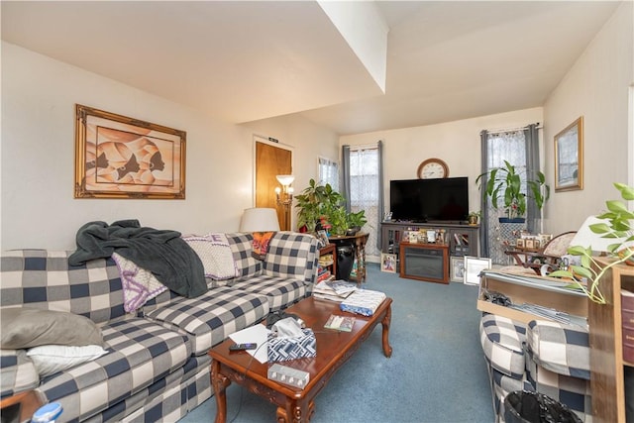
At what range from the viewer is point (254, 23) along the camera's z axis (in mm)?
1365

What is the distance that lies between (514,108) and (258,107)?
3.88m

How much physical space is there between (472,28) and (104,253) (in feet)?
10.6

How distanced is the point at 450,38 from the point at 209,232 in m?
2.91

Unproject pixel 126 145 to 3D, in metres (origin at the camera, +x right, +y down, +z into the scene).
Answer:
(-1.53, -0.53, 2.07)

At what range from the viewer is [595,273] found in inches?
39.3

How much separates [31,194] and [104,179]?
40 cm

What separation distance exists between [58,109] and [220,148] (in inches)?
51.5

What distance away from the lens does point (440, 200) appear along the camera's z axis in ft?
14.2

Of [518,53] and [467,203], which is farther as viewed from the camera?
[467,203]

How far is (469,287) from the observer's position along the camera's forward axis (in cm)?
368

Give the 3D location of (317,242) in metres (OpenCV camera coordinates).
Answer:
(0.01, 0.32, 2.72)

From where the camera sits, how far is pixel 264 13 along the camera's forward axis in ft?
4.24

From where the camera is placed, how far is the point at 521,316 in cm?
157

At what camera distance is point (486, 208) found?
420 cm

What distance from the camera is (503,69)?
2.78 m

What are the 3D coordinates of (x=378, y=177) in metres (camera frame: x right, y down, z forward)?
(1.19, -0.65, 4.98)

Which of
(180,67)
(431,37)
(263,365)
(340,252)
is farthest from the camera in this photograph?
(340,252)

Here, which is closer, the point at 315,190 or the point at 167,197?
the point at 167,197

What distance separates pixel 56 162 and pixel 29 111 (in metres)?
0.33

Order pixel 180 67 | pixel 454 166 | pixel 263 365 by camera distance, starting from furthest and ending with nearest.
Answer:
pixel 454 166 > pixel 180 67 > pixel 263 365

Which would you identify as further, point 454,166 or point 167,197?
point 454,166

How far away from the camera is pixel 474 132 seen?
4.34 metres
